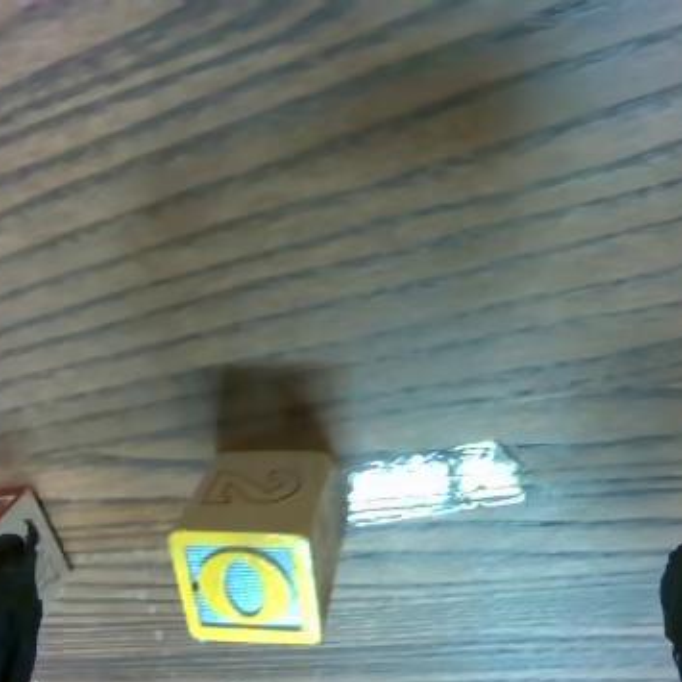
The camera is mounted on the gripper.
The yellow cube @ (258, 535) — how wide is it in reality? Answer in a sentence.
To grasp the yellow cube @ (258, 535), the gripper must open about 1.4 in.
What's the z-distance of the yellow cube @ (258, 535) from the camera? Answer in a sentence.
The z-distance from the camera to the yellow cube @ (258, 535) is 4.9 in.
